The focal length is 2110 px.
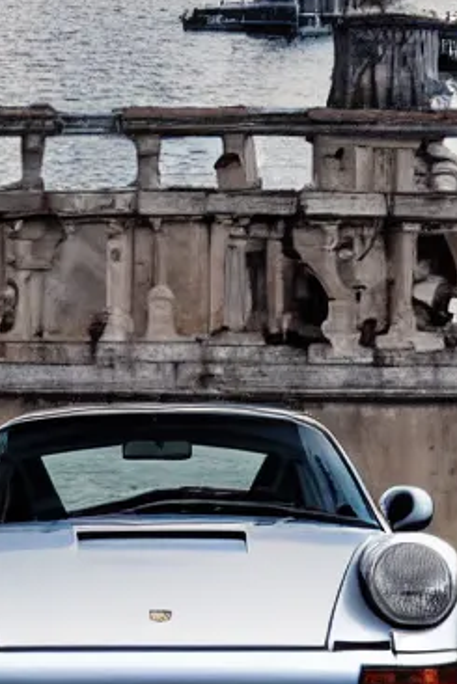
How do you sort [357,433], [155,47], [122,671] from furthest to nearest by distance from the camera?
[155,47]
[357,433]
[122,671]

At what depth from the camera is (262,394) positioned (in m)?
11.9

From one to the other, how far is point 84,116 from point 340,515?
598cm

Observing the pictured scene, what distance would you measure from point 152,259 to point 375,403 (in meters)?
1.52

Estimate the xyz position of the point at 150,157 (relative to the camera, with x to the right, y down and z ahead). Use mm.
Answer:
(-450, -1062, 12126)

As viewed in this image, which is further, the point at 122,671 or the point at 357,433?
the point at 357,433

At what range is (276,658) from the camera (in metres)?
5.57

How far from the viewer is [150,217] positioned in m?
12.0

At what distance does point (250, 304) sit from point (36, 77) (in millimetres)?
41442

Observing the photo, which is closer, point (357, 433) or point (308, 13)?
point (357, 433)

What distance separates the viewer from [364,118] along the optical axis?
40.0ft

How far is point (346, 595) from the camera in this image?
5.80m

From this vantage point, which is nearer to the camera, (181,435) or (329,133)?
(181,435)

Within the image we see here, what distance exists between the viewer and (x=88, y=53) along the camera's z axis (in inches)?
2221

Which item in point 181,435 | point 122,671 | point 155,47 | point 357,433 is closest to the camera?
point 122,671

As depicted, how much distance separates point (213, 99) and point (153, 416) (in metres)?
45.8

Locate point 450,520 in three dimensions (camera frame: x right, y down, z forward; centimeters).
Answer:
(126, 101, 1197)

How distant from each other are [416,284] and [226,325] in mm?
1185

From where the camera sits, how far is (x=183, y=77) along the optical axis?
188 feet

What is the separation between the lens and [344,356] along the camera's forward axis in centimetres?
1198

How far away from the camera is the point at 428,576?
19.1 feet

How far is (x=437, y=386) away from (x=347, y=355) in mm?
540

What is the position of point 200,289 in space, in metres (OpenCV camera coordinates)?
(-0.16, -0.30, 12.10)
